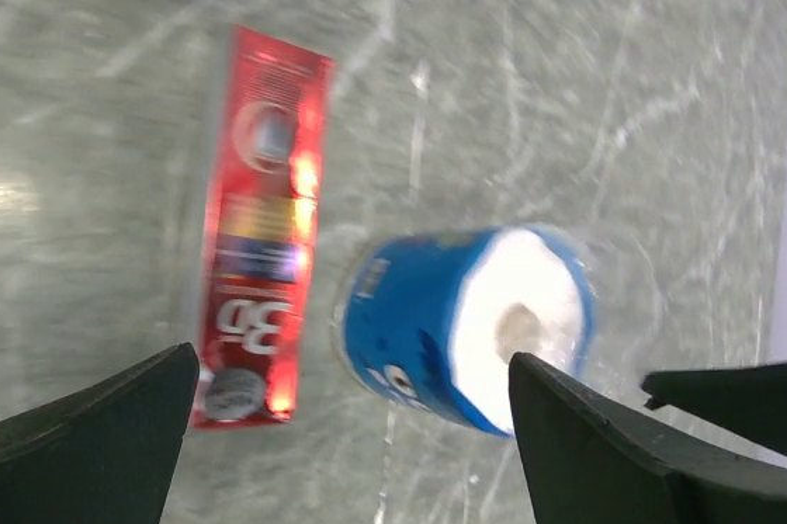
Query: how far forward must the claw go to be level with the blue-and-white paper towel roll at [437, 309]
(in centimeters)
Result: Around 8.3 centimeters.
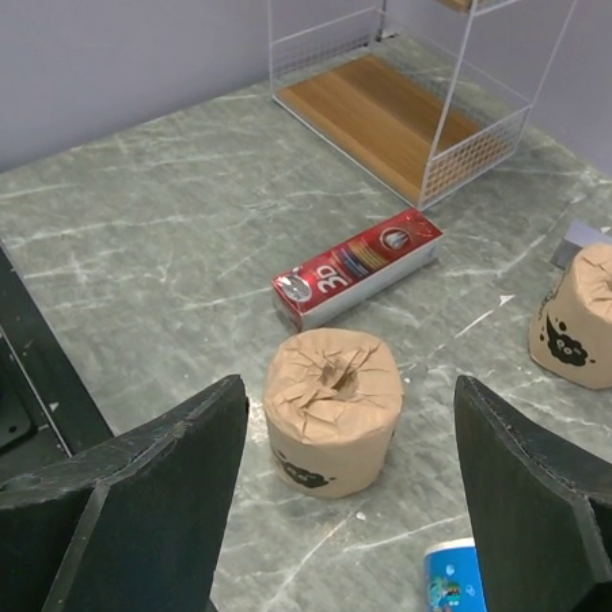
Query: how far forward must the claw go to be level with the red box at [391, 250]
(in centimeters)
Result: Around 35.3 centimeters.
